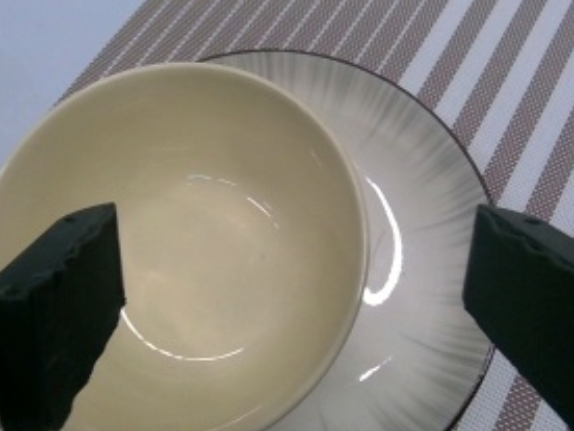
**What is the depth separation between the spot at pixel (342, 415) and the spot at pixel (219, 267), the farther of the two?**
Roughly 2.7 cm.

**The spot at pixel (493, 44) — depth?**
Roughly 24.3 cm.

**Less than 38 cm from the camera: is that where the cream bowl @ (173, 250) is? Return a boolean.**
True

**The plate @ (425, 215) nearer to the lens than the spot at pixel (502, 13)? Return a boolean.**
True

